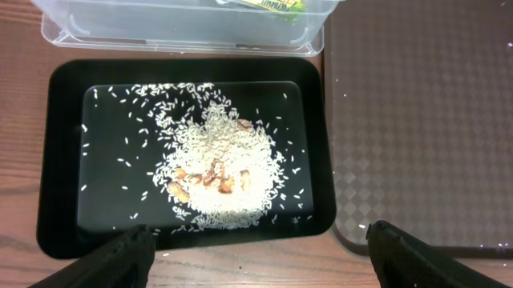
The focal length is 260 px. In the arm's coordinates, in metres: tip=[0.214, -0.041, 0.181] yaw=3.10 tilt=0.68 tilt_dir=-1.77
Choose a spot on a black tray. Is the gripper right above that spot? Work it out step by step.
Black tray: pixel (81, 214)
Spot straight below the gripper: (233, 212)
Error right in the image ≈ -0.155 m
Error up in the image ≈ -0.003 m
Image right, in the arm's axes = (cos(yaw), sin(yaw)) = (cos(3.10), sin(3.10)) = (-0.999, 0.042)
Image up, in the arm's axes = (-sin(yaw), cos(yaw)) = (-0.042, -0.999)
Move = error right × image right + error up × image up = -0.155 × (-0.999, 0.042) + (-0.003) × (-0.042, -0.999) = (0.155, -0.004) m
Target = tip + move = (0.214, -0.041) + (0.155, -0.004) = (0.369, -0.045) m
Distance to move = √(0.155² + (-0.004)²) = 0.155 m
Lined up (within 0.02 m)? 0.155 ≥ 0.02, so no
